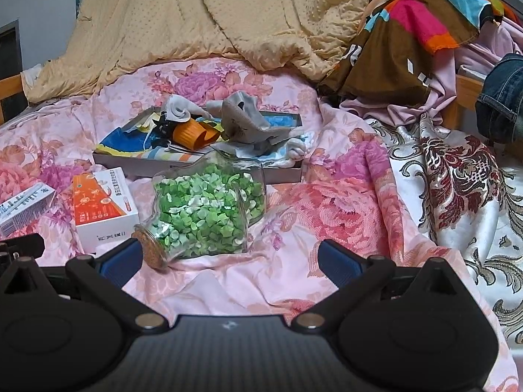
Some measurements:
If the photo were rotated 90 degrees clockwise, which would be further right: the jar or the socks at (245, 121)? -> the socks
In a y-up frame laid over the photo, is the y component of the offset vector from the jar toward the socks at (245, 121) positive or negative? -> positive
